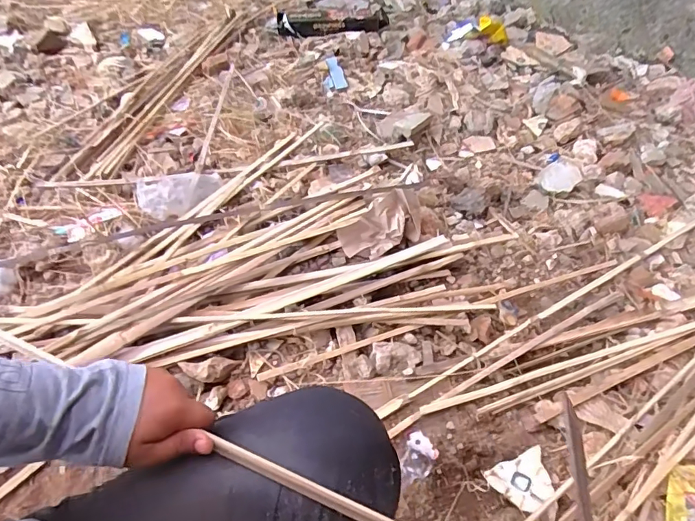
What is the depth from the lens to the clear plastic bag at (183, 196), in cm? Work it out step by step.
Opposite edges: (134, 194), (222, 182)
True size across the line of sight ~ 20.0 cm
Size in the image = sqrt((222 - 134)**2 + (194 - 182)**2) = 89 px
Focal length ~ 480 px
Distance = focal length * true size / size in the image = 480 * 20.0 / 89 = 107.9 cm
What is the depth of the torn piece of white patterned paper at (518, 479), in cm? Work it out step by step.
Opposite edges: (484, 477), (541, 450)
True size across the line of sight ~ 10.3 cm
Size in the image = sqrt((541 - 484)**2 + (477 - 450)**2) = 63 px
Distance = focal length * true size / size in the image = 480 * 10.3 / 63 = 78.5 cm
